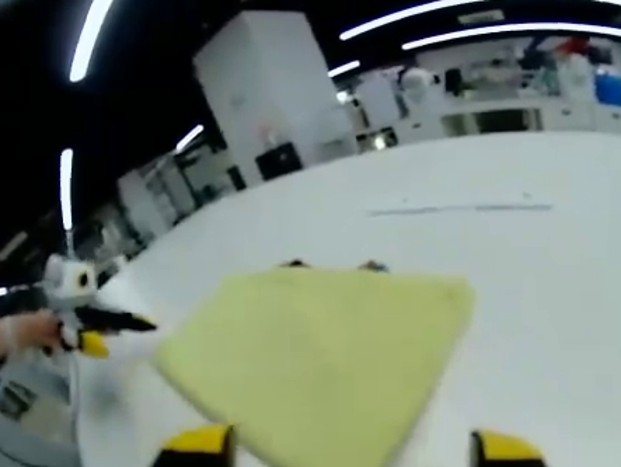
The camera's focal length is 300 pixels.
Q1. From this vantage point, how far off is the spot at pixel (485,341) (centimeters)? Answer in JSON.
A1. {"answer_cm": 17.4}

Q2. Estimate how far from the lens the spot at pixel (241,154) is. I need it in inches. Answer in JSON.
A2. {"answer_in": 126.7}

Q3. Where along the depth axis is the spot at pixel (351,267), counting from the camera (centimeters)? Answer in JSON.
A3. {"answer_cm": 35.7}

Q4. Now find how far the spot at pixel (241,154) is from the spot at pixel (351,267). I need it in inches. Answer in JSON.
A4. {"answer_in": 123.2}

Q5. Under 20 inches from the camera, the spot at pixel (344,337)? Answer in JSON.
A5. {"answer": true}

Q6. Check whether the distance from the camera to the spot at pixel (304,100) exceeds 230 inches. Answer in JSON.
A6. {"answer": false}

